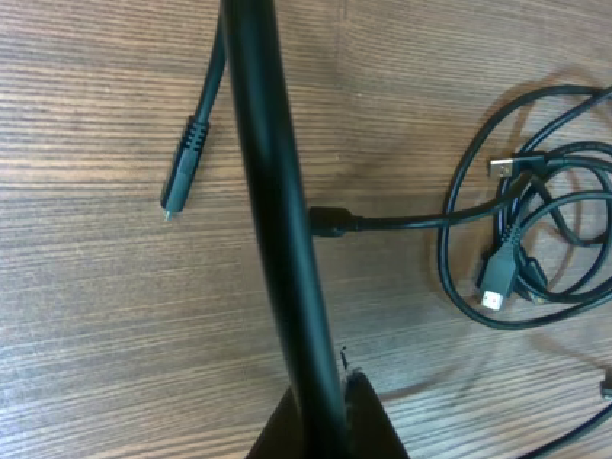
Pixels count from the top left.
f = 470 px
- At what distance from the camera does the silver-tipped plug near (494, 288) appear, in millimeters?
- 283 mm
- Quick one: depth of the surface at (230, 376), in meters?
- 0.237 m
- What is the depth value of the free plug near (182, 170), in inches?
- 8.1 in
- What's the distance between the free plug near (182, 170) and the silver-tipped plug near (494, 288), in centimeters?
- 19.6 cm
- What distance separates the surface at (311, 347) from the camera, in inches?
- 2.4 in
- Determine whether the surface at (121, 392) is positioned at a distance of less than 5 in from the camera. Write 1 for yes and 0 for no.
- 0
